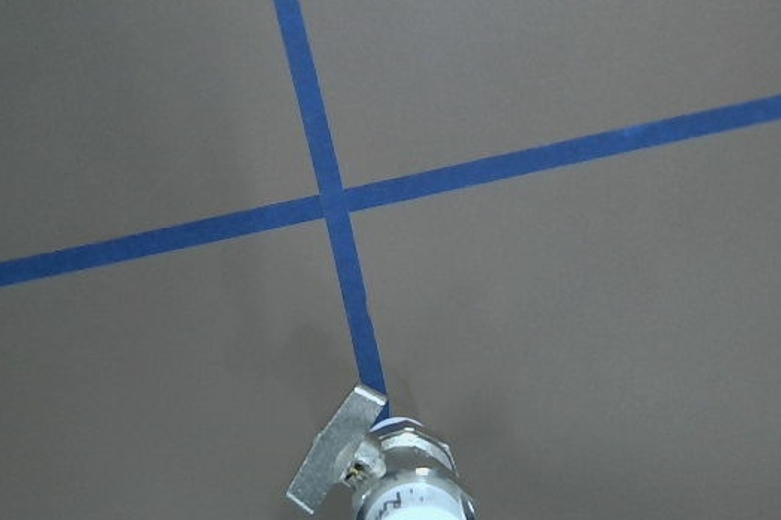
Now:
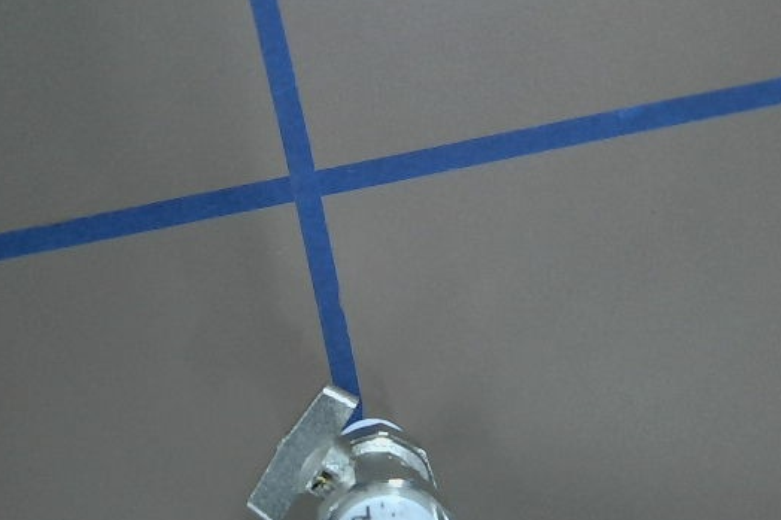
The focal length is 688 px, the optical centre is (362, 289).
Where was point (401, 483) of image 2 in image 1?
[428, 472]
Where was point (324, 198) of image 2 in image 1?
[351, 214]
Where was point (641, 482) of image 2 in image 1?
[652, 475]
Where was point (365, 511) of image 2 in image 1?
[396, 496]
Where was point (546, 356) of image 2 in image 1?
[560, 358]
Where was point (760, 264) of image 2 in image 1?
[760, 269]
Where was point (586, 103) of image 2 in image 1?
[593, 122]
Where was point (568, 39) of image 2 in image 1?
[575, 64]
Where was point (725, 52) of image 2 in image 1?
[722, 73]
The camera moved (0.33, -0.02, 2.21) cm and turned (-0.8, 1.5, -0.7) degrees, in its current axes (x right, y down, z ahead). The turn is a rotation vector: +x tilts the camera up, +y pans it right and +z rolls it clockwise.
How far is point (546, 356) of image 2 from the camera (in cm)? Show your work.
Same point in image 1: (560, 358)
Lens distortion: small
Without the rotation = (560, 358) rotated by (0.8, -1.5, 0.7) degrees = (540, 350)
Disparity in x = 540 - 546 = -6 px, too small to triangulate
Depth: about 26.9 cm
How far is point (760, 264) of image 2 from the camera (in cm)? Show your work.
Same point in image 1: (760, 269)
Lens distortion: small
Without the rotation = (760, 269) rotated by (0.8, -1.5, 0.7) degrees = (737, 264)
Disparity in x = 737 - 760 = -23 px
Pixels from centre = 737 - 362 = 375 px
Depth = (focal length * move right - pixels from centre * move ahead) / disparity = (688 * 0.33 - 375 * 2.21) / (-23) = (227.04 - 828.75) / (-23) = -601.71 / (-23) = 26.2 cm
